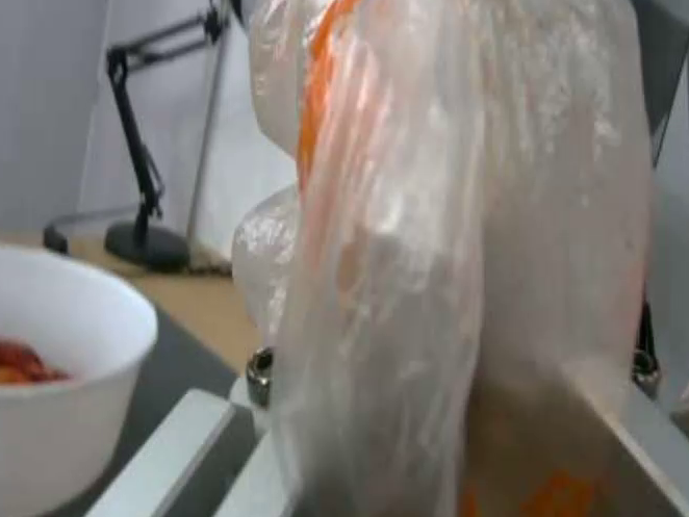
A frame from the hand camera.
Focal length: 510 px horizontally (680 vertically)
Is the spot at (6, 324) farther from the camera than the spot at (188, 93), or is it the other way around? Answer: The spot at (188, 93).
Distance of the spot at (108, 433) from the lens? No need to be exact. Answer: 42cm.
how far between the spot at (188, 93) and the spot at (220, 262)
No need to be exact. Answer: 29cm.
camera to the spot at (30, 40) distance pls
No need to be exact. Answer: 109cm.
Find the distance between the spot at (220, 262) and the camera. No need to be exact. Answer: 99cm.
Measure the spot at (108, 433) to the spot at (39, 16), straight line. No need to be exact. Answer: 95cm.
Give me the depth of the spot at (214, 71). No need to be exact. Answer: 106cm.
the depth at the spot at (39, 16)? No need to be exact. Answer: 109cm.
